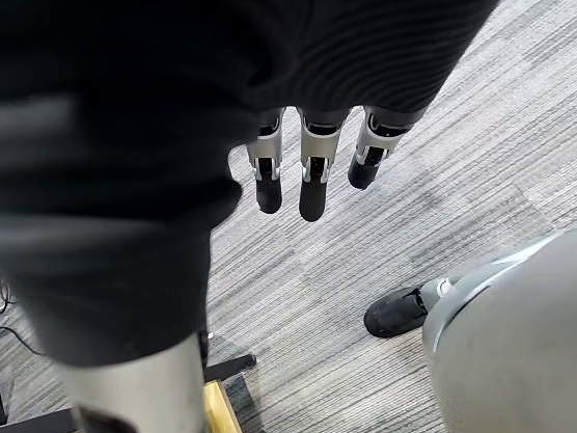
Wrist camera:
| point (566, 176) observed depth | 47.5 cm |
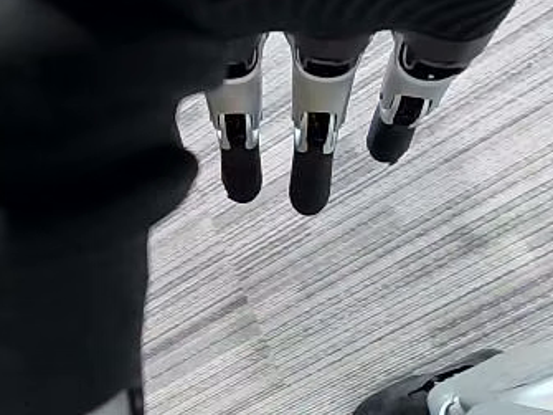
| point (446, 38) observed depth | 10.1 cm |
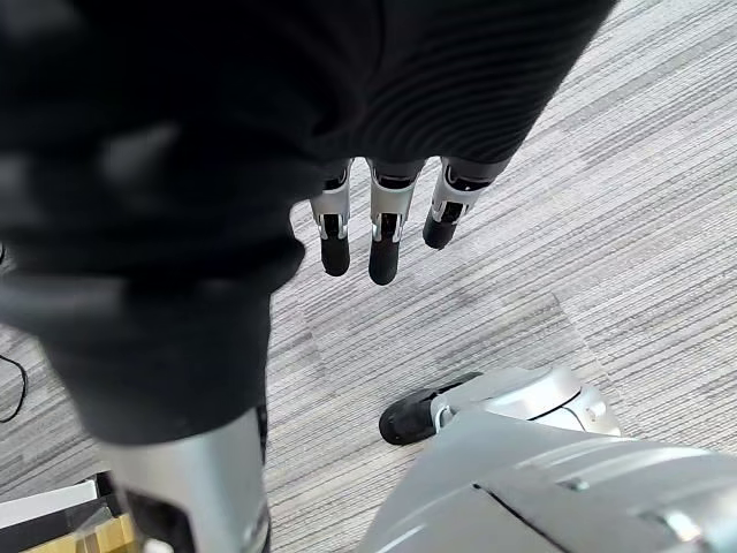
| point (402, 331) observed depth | 57.1 cm |
